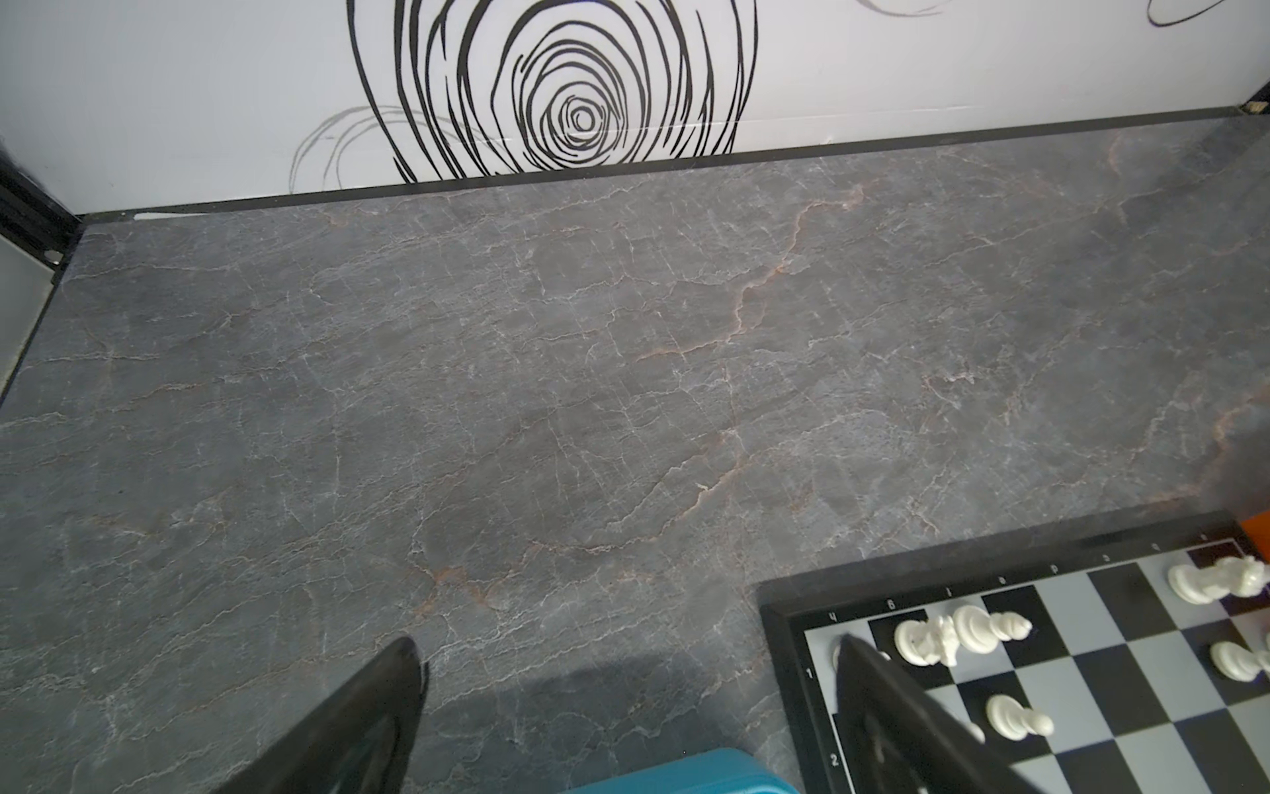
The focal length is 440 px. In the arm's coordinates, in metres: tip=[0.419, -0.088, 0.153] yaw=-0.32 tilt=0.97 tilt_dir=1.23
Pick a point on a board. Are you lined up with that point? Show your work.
Board: at (1157, 726)
Spot straight below the gripper: (618, 664)
Offset right in the image ≈ 0.251 m
Offset up in the image ≈ -0.026 m
Image right, in the arm's axes = (cos(yaw), sin(yaw)) = (cos(-0.32), sin(-0.32)) = (0.949, -0.315)
Image up, in the arm's axes = (-sin(yaw), cos(yaw)) = (0.315, 0.949)
Move = offset right × image right + offset up × image up = 0.251 × (0.949, -0.315) + (-0.026) × (0.315, 0.949) = (0.230, -0.104) m
Goal = tip + move = (0.419, -0.088) + (0.230, -0.104) = (0.649, -0.192) m
Distance to move = √(0.230² + (-0.104)²) = 0.252 m
Lined up (within 0.02 m)? 0.252 ≥ 0.02, so no
